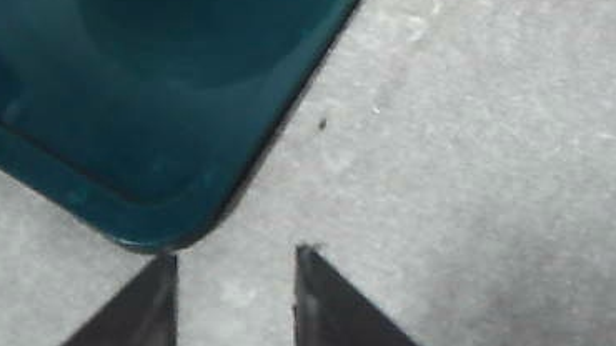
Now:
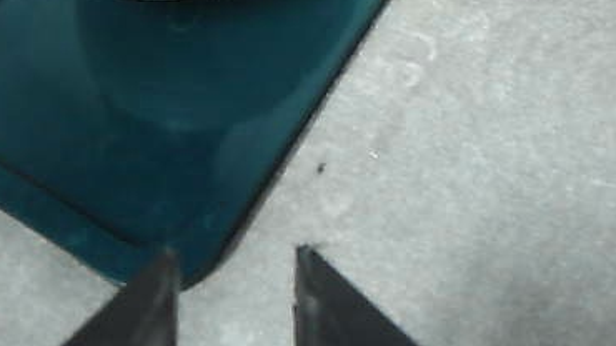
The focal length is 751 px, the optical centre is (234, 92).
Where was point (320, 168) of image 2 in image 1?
[322, 125]
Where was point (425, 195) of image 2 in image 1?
[428, 150]
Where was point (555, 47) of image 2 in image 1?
out of view
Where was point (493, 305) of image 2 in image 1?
[497, 259]
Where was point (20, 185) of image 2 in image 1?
[18, 144]
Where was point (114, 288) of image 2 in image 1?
[114, 246]
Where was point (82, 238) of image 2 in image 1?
[81, 196]
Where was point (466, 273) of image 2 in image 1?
[470, 228]
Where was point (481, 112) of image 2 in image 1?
[487, 66]
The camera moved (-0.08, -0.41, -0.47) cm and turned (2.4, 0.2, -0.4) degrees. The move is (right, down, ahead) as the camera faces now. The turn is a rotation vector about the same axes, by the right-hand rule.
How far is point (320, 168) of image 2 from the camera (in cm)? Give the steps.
Same point in image 1: (322, 125)
Lens distortion: small
Without the rotation = (322, 125) rotated by (-2.4, -0.2, 0.4) degrees = (319, 157)
Shift in y = 157 - 168 = -11 px
Pixels from centre = 157 - 92 = 65 px
Depth = (focal length × move down - pixels from centre × move ahead) / shift = (751 × (-0.41) - 65 × (-0.47)) / (-11) = (-307.91 - (-30.55)) / (-11) = -277.36 / (-11) = 25.2 cm
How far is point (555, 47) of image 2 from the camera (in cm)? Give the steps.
Same point in image 1: out of view, so can't triangulate
Depth ≈ 25.5 cm
